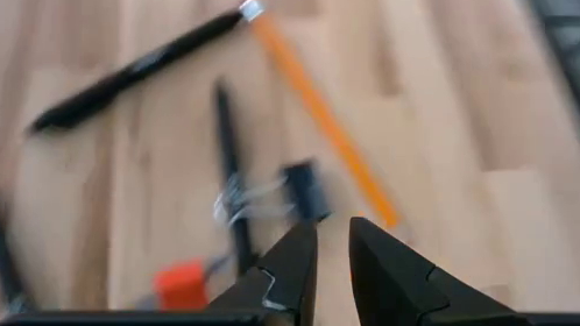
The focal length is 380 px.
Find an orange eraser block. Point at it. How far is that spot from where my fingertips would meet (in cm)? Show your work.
Where the fingertips would meet: at (340, 238), depth ≈ 11.0 cm
Orange eraser block: at (179, 281), depth ≈ 17.6 cm
Ahead = object depth - fingertip depth = 17.6 - 11.0 = 6.6 cm
Right of the fingertips ≈ -6.9 cm
Down from the fingertips ≈ 3.2 cm
Straight-line distance = sqrt(ahead^2 + right^2 + down^2) = sqrt(6.6^2 + (-6.9)^2 + 3.2^2) = 10.1 cm
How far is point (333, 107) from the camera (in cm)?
23.6
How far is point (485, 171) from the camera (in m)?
0.24
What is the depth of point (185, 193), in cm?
19.8
